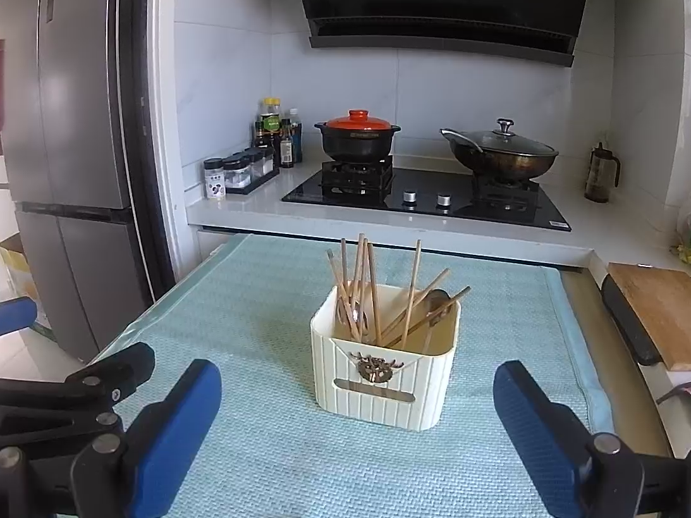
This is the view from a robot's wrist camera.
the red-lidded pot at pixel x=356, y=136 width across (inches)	7.9
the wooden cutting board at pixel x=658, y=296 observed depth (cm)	54.1
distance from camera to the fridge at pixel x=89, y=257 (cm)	110.5
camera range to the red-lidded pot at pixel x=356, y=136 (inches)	40.9
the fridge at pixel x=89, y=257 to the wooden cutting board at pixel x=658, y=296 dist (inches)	61.4
